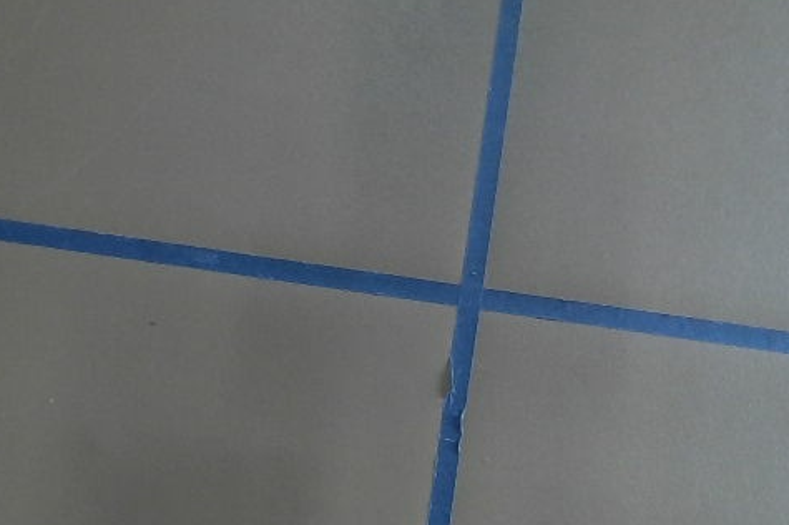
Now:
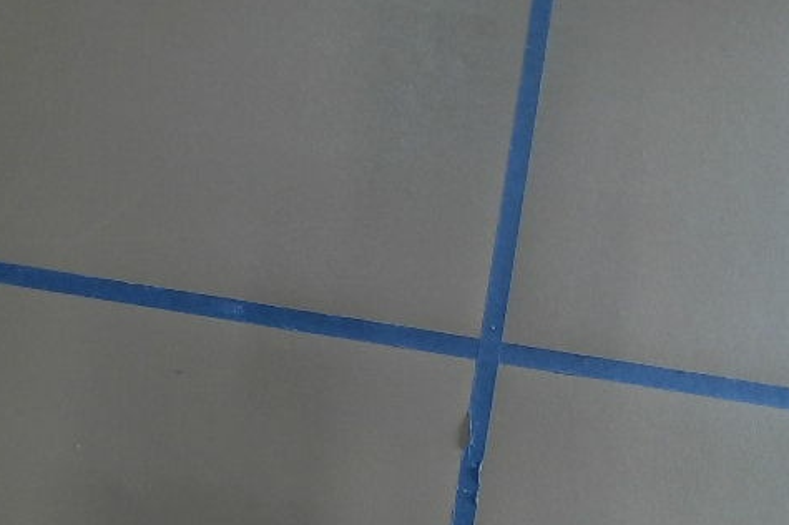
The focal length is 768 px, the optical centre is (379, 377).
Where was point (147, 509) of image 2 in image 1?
[123, 463]
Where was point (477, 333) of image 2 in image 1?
[458, 279]
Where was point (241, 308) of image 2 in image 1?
[215, 257]
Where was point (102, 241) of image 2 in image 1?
[71, 191]
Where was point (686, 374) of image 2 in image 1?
[672, 318]
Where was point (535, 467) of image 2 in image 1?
[518, 415]
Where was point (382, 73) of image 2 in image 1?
[357, 14]
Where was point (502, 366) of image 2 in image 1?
[484, 312]
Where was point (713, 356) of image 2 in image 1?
[699, 299]
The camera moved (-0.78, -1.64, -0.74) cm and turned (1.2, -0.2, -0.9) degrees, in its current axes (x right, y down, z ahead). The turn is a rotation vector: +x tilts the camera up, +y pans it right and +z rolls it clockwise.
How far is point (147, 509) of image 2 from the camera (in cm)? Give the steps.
Same point in image 1: (123, 463)
Lens distortion: small
Corrected for the turn = (123, 463) rotated by (-1.2, 0.2, 0.9) degrees = (124, 475)
Shift in y = 475 - 509 = -34 px
Pixels from centre = 475 - 377 = 98 px
Depth = (focal length * move down - pixels from centre * move ahead) / shift = (768 * (-1.64) - 98 * (-0.74)) / (-34) = (-1259.52 - (-72.52)) / (-34) = -1187 / (-34) = 34.9 cm
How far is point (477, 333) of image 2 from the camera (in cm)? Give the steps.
Same point in image 1: (458, 279)
Lens distortion: small
Corrected for the turn = (458, 279) rotated by (-1.2, 0.2, 0.9) degrees = (462, 297)
Shift in y = 297 - 333 = -36 px
Pixels from centre = 297 - 377 = -80 px
Depth = (focal length * move down - pixels from centre * move ahead) / shift = (768 * (-1.64) - (-80) * (-0.74)) / (-36) = (-1259.52 - 59.2) / (-36) = -1318.72 / (-36) = 36.6 cm
